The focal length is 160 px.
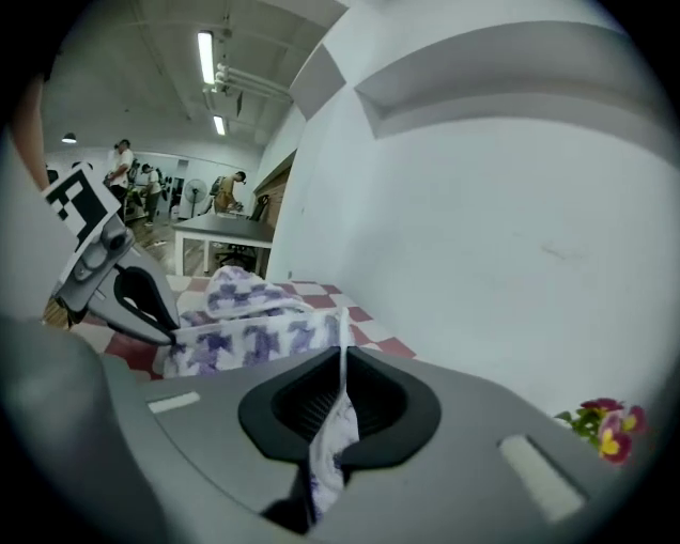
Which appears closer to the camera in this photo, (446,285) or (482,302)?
(482,302)

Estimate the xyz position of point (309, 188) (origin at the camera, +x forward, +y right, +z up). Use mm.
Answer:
(476, -98, 267)

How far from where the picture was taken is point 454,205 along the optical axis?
295 mm

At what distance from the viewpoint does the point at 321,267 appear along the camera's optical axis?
602mm

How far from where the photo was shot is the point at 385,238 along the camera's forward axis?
451mm

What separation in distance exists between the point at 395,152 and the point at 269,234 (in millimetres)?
1236

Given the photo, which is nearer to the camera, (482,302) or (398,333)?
(482,302)

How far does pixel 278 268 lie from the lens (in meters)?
0.68

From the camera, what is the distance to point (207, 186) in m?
3.73

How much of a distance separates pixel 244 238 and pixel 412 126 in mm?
1124

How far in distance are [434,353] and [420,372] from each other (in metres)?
0.32

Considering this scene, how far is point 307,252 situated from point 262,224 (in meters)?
1.55

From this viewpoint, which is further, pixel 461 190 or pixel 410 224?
pixel 410 224

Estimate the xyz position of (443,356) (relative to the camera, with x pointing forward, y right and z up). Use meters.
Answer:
(0.289, 0.221, -0.183)

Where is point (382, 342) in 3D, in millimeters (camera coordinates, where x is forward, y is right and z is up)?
(315, 88, -148)

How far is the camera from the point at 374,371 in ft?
0.25

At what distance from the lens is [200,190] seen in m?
3.65

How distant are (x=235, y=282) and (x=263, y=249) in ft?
7.13

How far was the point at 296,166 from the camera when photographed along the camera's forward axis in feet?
2.18

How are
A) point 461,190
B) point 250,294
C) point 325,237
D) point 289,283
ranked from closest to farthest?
point 250,294, point 461,190, point 289,283, point 325,237

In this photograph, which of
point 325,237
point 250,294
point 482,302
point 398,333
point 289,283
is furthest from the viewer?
point 325,237

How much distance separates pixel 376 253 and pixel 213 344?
1.436 ft

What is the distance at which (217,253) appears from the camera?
2.32m
